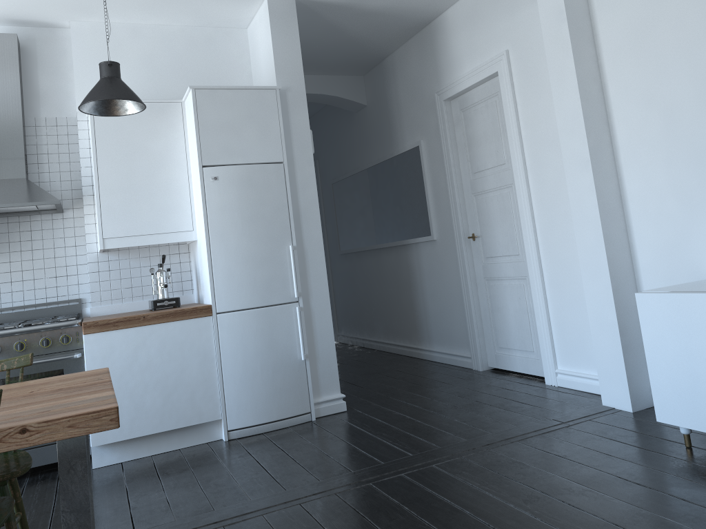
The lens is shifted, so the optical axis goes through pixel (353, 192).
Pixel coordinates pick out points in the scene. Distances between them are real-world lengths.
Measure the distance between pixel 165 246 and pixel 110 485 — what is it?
1.76m

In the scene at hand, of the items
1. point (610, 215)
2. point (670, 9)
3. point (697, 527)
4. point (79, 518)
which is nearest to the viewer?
point (79, 518)

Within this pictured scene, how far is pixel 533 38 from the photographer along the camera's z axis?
4308 mm

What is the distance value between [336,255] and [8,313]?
4.31m

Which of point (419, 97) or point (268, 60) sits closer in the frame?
point (268, 60)

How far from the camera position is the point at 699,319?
8.73ft

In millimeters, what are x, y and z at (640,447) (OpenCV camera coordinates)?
(1382, 1230, 2923)

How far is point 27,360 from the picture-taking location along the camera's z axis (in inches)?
104

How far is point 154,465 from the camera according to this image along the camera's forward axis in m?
3.58

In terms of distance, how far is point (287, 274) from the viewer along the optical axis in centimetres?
424

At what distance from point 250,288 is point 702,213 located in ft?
9.02

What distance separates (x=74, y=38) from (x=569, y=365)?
170 inches

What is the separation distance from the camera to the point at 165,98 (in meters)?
4.79

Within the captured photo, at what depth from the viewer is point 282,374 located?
410cm

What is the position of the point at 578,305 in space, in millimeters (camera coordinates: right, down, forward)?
(1513, 762, 4080)

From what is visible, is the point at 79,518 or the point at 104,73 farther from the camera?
the point at 104,73

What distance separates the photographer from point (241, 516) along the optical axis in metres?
2.66

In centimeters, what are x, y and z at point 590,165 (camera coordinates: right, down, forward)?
(142, -16, 364)

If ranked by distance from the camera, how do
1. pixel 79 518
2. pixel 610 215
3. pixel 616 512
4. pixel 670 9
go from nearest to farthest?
pixel 79 518 < pixel 616 512 < pixel 670 9 < pixel 610 215

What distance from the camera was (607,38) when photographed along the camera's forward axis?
3708 millimetres

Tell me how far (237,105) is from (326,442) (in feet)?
7.57

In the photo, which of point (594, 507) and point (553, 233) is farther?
point (553, 233)

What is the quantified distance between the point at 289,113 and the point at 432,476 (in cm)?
267
